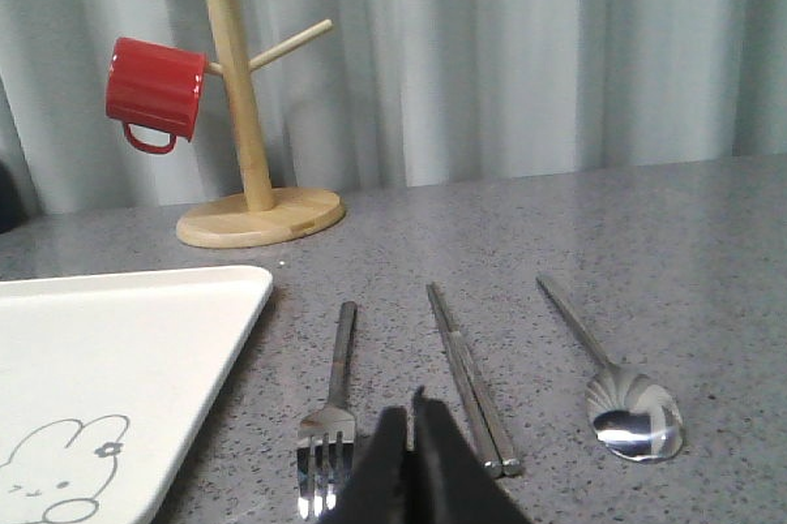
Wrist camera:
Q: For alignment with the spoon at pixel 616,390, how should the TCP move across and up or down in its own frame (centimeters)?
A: right by 9, then down by 8
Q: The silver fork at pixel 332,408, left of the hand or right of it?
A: left
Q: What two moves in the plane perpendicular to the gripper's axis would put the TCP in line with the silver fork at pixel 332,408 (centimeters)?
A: left by 3, then down by 8
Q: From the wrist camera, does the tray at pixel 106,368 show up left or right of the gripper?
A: left
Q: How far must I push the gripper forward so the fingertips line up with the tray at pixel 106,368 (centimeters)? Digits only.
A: 21
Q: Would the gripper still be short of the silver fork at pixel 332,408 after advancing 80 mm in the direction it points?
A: Yes
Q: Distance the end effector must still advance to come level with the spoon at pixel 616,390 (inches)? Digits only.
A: 6
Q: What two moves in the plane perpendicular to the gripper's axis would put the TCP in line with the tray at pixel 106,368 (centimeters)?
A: left by 17, then down by 10
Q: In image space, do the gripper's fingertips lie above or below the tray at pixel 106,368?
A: Below
